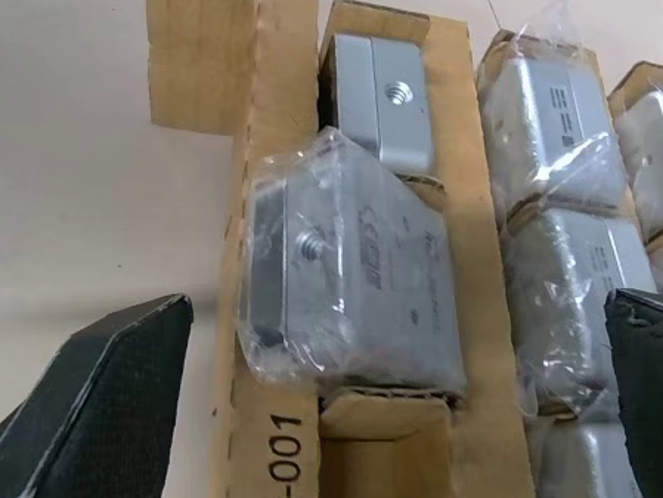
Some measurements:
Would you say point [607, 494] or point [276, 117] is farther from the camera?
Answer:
Point [276, 117].
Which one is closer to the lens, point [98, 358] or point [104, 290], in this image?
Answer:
Point [98, 358].
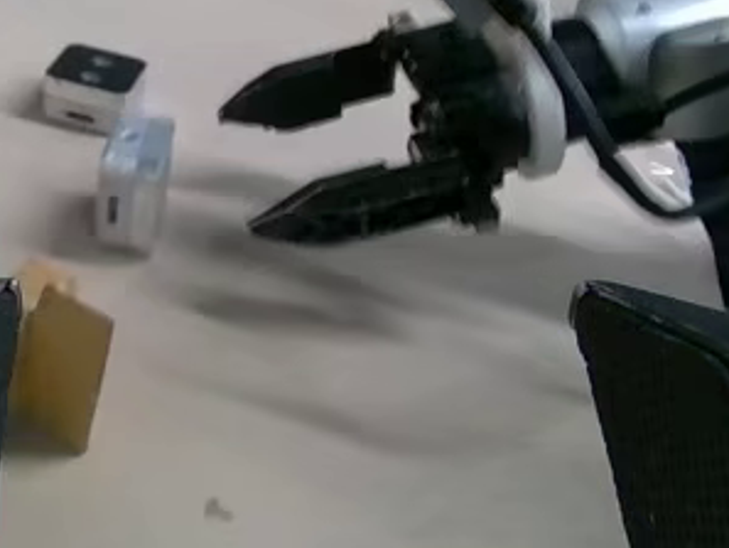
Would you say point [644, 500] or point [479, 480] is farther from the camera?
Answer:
Point [479, 480].
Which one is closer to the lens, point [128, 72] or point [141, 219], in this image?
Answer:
Point [141, 219].
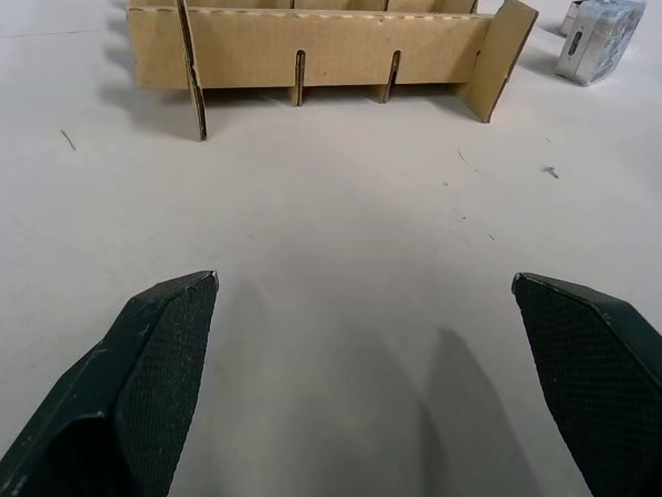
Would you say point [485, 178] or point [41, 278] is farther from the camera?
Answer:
Point [485, 178].
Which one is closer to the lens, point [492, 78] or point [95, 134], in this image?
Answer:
Point [95, 134].
